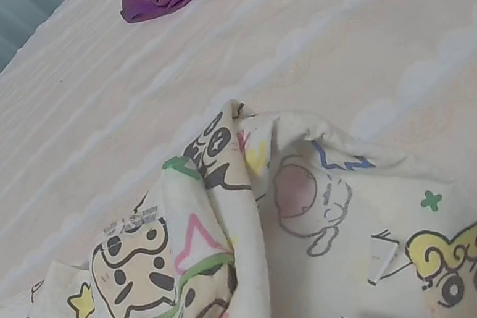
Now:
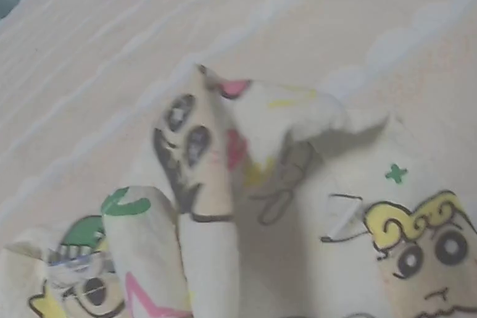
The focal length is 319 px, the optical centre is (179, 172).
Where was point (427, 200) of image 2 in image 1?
[464, 231]
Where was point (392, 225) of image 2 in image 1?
[433, 253]
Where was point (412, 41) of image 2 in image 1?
[440, 72]
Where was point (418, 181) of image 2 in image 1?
[454, 210]
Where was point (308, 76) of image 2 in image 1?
[343, 112]
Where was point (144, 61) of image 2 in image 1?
[176, 96]
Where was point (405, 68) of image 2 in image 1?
[435, 100]
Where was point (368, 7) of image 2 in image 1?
[394, 36]
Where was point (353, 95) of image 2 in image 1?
[388, 130]
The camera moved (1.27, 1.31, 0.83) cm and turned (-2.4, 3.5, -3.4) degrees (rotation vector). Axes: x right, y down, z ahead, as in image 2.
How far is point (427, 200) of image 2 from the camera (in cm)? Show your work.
In image 1: (464, 231)
Lens distortion: too large to triangulate
Estimated depth ~ 8.0 cm
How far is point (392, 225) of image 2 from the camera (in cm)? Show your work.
In image 1: (433, 253)
Lens distortion: too large to triangulate
Estimated depth ~ 8.4 cm
